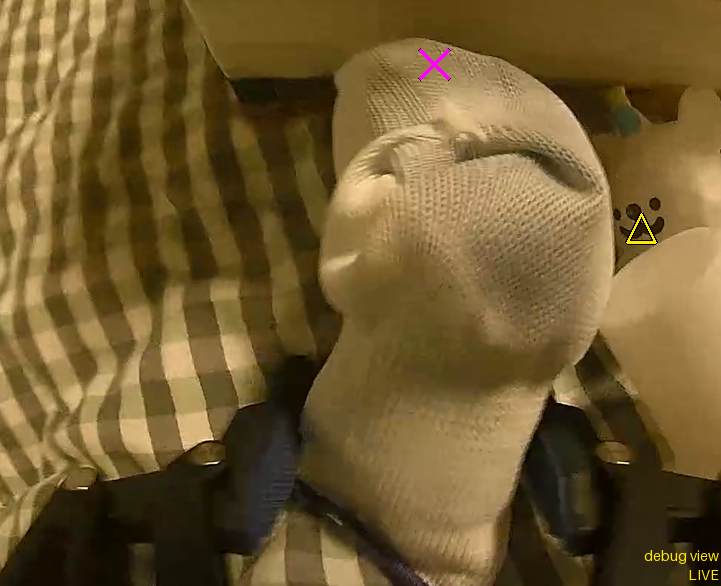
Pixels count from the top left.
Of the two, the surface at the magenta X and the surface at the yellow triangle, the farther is the surface at the yellow triangle.
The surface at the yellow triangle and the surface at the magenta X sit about 7.3 centimetres from each other.
